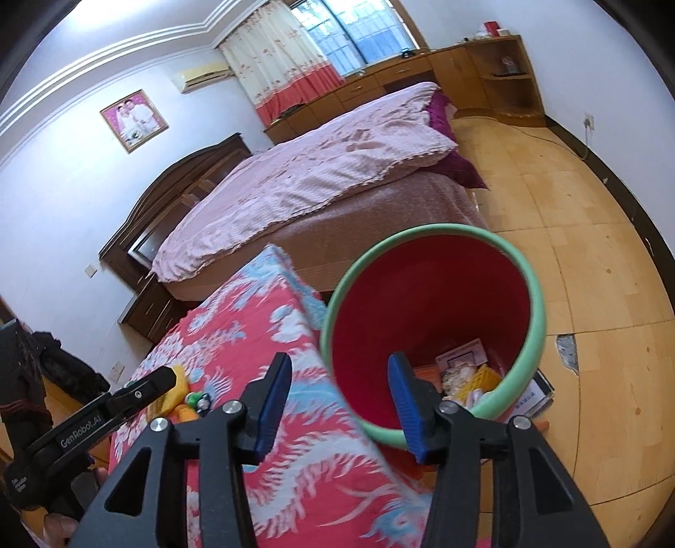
So is the point at (400, 256) further from the camera than 20 cm, would you say?
Yes.
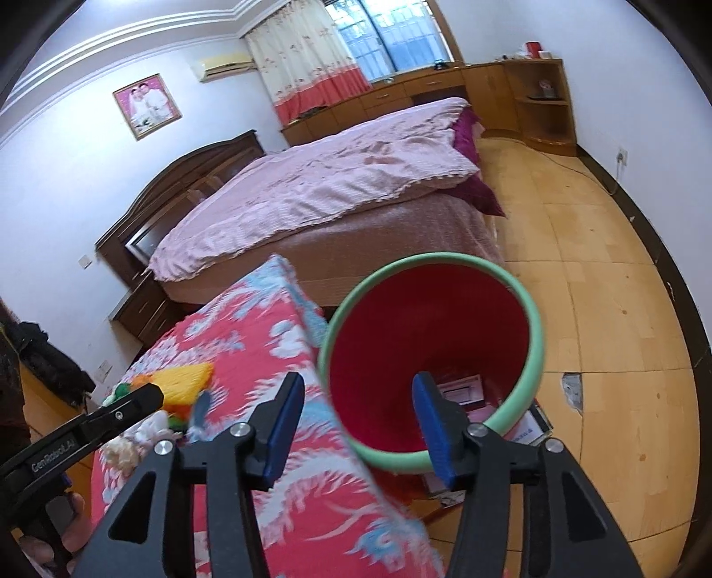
So is the point at (460, 285) further from the camera than 56 cm, would you say?
No.
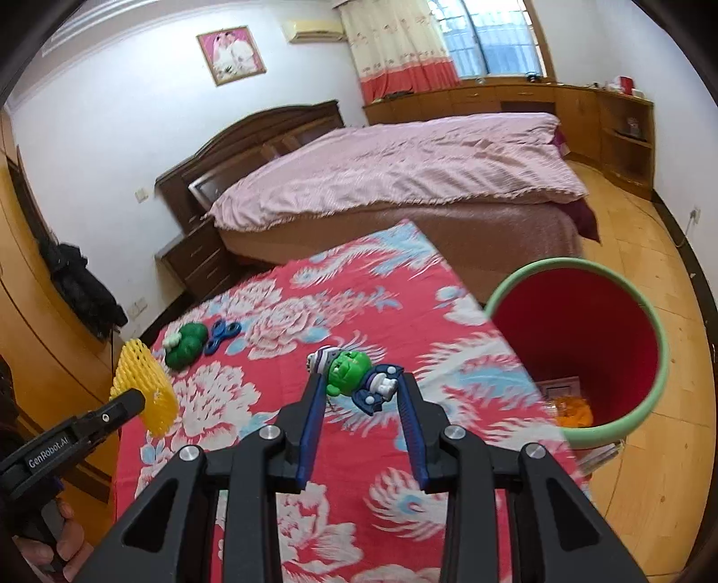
So is the point at (285, 162) further from the camera than 70 cm, would you say?
Yes.
